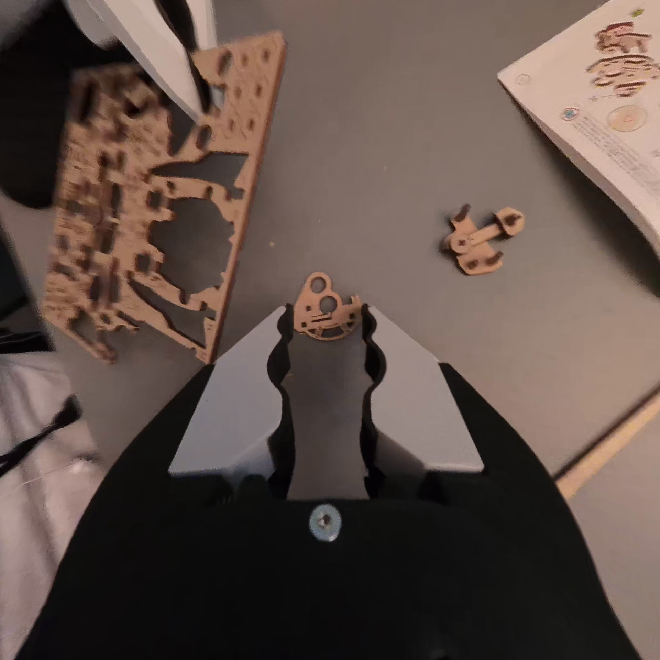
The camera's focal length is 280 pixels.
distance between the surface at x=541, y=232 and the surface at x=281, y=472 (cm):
19.6
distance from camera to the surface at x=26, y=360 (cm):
26.1
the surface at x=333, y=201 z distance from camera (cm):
17.0
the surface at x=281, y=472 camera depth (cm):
16.4
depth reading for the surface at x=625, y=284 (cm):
13.7
